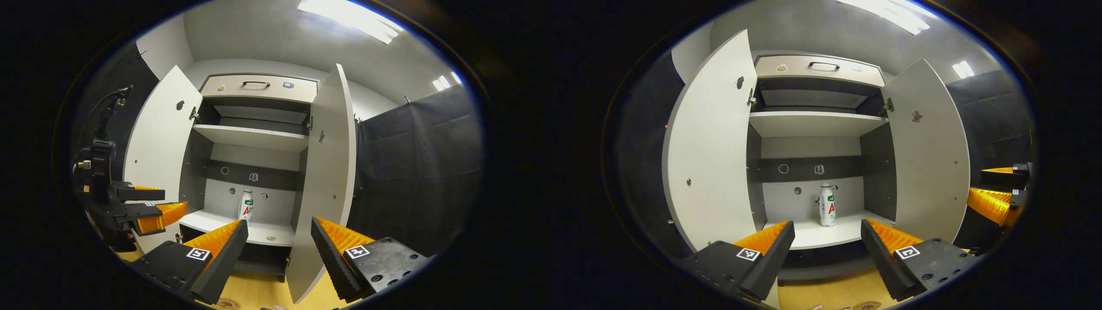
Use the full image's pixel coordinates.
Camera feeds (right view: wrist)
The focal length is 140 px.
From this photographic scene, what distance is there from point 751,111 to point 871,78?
473 mm

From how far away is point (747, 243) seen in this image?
0.277 feet

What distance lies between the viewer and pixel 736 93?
231 mm

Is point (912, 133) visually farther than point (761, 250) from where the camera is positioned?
Yes

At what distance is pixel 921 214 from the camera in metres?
0.318

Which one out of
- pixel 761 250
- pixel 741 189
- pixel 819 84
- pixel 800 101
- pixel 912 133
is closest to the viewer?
pixel 761 250

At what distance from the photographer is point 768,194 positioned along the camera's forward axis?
59.6cm

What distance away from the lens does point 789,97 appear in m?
0.560

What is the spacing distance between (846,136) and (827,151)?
0.441 ft

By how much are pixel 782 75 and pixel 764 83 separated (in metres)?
0.084

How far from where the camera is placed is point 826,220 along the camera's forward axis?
499mm

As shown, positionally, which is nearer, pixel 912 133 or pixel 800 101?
pixel 912 133

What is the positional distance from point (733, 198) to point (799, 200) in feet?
1.370

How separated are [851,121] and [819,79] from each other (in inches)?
8.27

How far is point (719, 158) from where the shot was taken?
19.6 cm

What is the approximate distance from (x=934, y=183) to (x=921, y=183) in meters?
0.046

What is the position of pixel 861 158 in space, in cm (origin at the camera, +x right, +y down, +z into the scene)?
(18.8, 0.9, 71.0)

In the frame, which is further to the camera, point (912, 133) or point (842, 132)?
point (842, 132)

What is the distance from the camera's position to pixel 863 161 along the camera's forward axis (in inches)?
27.14

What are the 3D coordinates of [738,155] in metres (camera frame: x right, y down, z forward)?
(-0.215, -0.004, 0.294)

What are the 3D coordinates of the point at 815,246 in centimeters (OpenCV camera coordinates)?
(-3.3, 32.8, 35.8)

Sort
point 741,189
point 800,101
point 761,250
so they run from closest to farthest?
1. point 761,250
2. point 741,189
3. point 800,101

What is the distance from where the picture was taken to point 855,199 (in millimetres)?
687
